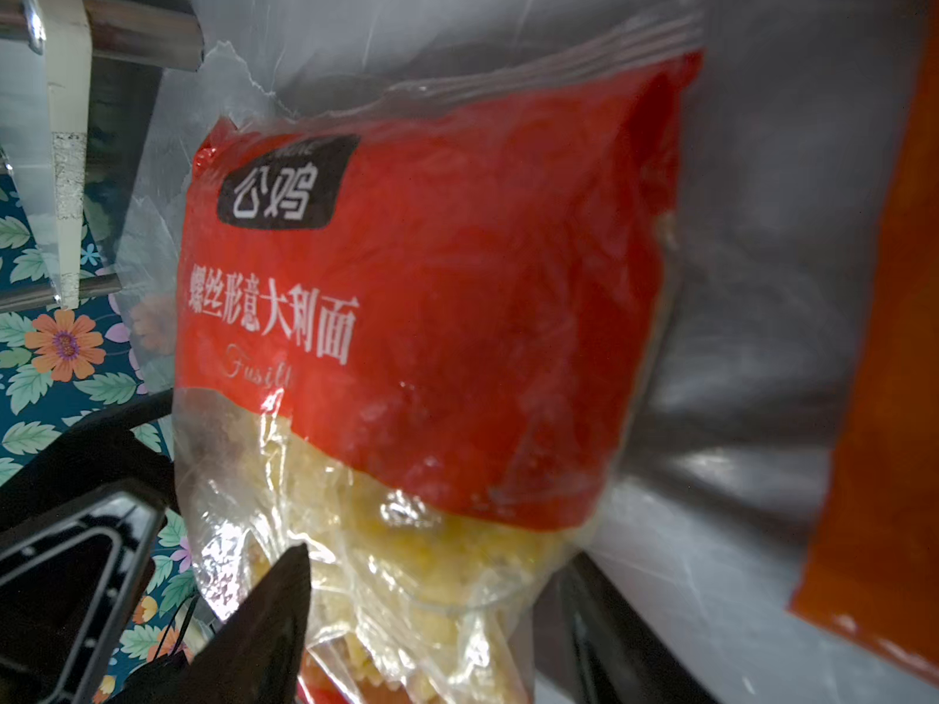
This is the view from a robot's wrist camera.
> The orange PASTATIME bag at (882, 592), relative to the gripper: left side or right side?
Right
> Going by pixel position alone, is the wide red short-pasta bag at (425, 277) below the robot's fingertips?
No
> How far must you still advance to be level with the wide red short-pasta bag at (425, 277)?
Roughly 1.2 centimetres
